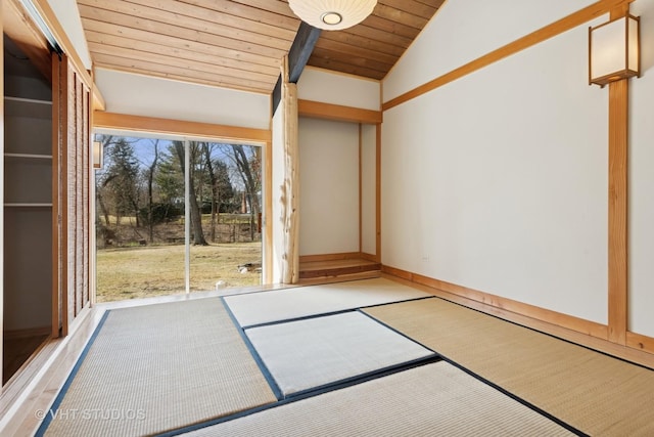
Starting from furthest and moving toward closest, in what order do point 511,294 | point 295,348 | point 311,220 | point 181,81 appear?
1. point 311,220
2. point 181,81
3. point 511,294
4. point 295,348

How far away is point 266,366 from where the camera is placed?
79.8 inches

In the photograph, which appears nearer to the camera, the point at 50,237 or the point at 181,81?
the point at 50,237

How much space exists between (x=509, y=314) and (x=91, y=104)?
454cm

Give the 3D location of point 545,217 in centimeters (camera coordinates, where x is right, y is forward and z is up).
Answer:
(185, 282, 1)

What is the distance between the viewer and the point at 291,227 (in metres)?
4.11

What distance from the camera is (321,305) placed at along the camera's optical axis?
10.7 ft

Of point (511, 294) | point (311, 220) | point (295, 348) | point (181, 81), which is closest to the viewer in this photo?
point (295, 348)

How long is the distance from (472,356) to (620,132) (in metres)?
1.88

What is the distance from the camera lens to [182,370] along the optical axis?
6.48 ft

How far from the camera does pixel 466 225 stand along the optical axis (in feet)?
11.7

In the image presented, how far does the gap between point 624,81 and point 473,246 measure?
179 centimetres

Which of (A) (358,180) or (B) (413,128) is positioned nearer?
(B) (413,128)

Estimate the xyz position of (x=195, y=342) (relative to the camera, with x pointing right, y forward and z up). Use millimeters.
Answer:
(-949, 2395, -894)

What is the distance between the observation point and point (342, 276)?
14.8 ft

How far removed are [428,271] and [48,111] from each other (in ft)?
13.9

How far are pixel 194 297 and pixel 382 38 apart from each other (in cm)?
379

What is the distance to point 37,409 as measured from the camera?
1613 millimetres

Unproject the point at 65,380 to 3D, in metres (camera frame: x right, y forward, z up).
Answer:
(-1.48, 1.87, -0.91)

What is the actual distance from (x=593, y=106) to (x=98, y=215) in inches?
198

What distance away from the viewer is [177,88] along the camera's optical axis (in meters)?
4.14

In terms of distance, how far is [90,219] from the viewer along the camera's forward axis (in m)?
3.38

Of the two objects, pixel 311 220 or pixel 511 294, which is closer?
pixel 511 294
